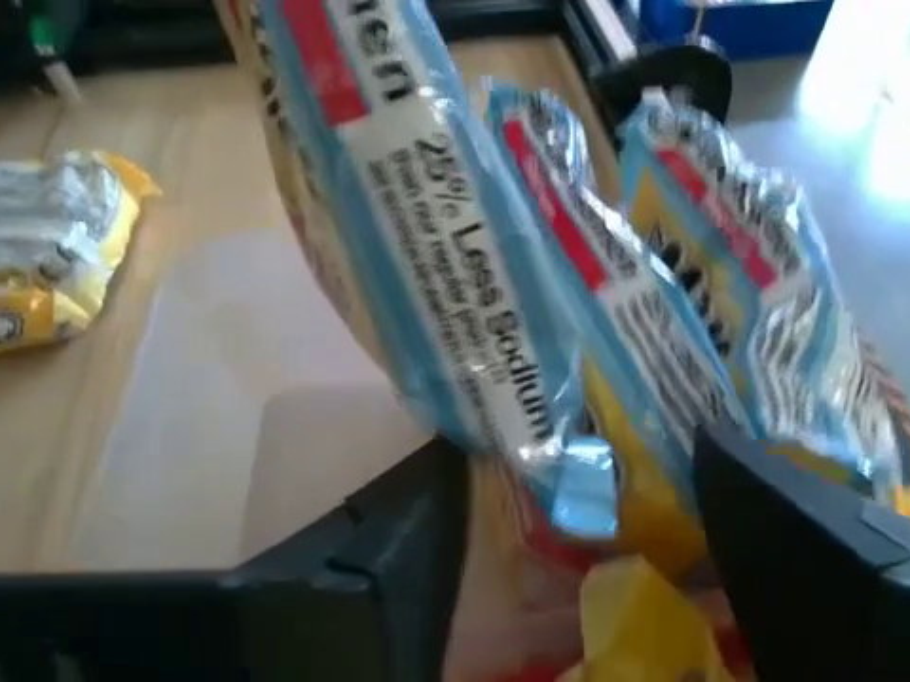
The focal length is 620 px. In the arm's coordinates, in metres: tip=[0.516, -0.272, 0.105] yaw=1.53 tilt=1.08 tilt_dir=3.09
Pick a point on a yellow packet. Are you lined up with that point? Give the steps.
Yellow packet: pixel (647, 607)
Where the gripper would land if lowered straight down: (595, 445)
Error right in the picture ≈ 0.008 m
Error up in the picture ≈ -0.026 m
Picture right, in the arm's axes = (cos(yaw), sin(yaw)) = (cos(1.53), sin(1.53)) = (0.041, 0.999)
Picture up, in the arm's axes = (-sin(yaw), cos(yaw)) = (-0.999, 0.041)
Move = error right × picture right + error up × picture up = 0.008 × (0.041, 0.999) + (-0.026) × (-0.999, 0.041) = (0.026, 0.007) m
New position = tip + move = (0.516, -0.272) + (0.026, 0.007) = (0.542, -0.265) m
Length of the move = √(0.026² + 0.007²) = 0.027 m
Lined up (within 0.02 m)? 0.027 ≥ 0.02, so no
